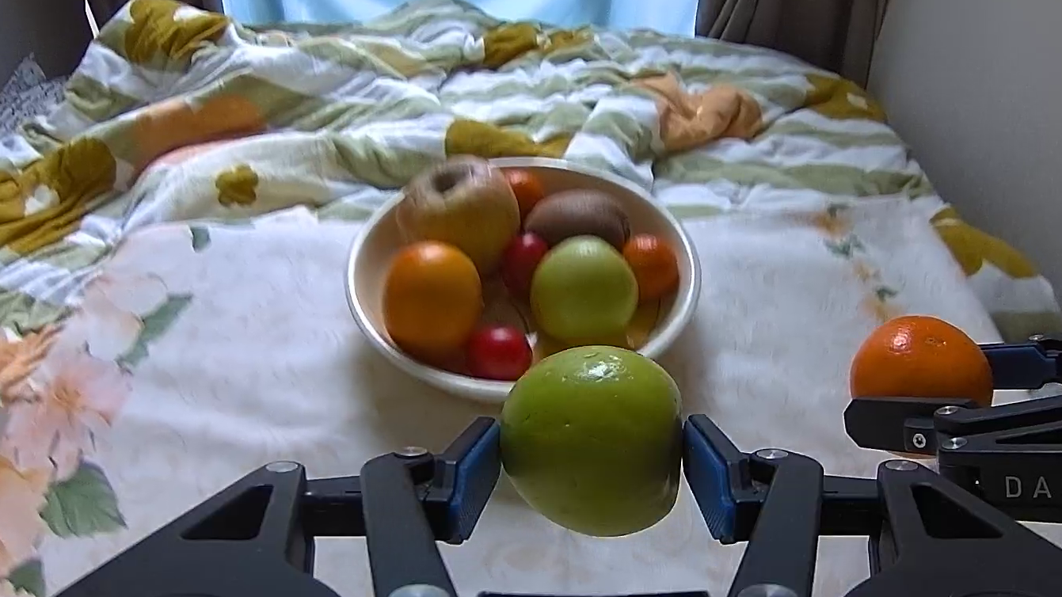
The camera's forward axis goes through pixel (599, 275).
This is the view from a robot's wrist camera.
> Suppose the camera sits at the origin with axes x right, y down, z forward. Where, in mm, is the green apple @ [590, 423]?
(-1, 28, 127)
